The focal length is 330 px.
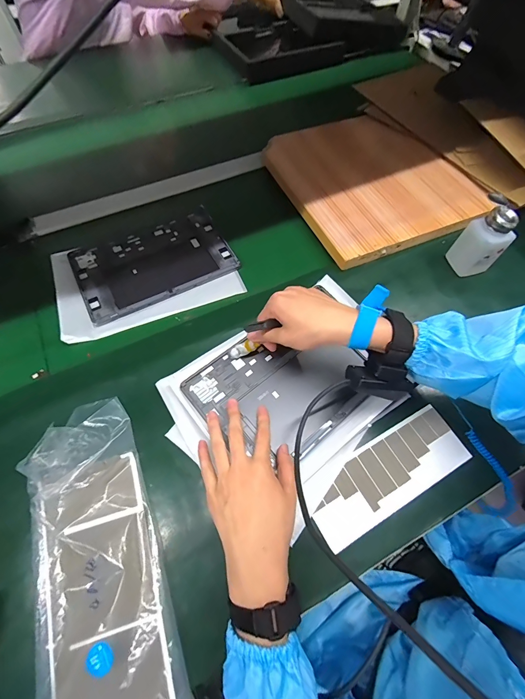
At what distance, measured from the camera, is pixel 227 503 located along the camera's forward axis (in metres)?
0.323

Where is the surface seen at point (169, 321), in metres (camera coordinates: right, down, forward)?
(-0.145, -0.044, 0.507)

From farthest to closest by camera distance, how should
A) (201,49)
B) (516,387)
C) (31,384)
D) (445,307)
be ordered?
(201,49), (445,307), (31,384), (516,387)

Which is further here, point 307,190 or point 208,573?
point 307,190

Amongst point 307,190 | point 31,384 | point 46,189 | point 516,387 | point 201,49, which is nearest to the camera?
point 516,387

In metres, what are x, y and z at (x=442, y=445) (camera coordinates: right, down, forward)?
(0.237, 0.126, 0.428)

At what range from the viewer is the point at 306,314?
0.360 meters

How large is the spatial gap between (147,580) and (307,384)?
285 millimetres

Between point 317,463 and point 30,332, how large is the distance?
457mm

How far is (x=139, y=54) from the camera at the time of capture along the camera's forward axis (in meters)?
1.125

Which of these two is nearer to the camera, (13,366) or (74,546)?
(74,546)

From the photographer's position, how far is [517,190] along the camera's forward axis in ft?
1.922

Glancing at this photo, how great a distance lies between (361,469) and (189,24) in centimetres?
129.5

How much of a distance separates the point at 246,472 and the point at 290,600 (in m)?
0.114

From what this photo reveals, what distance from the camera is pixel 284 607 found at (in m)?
0.278

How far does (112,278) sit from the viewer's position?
54.5 centimetres

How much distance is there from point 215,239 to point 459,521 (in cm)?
59.9

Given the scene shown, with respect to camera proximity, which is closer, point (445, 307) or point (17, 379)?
point (17, 379)

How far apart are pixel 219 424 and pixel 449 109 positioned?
74.7 cm

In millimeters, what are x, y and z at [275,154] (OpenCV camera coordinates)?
(26, -390, 649)

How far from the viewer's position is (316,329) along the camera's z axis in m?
0.351

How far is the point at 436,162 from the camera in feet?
2.135

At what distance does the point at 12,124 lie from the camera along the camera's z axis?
35.71 inches
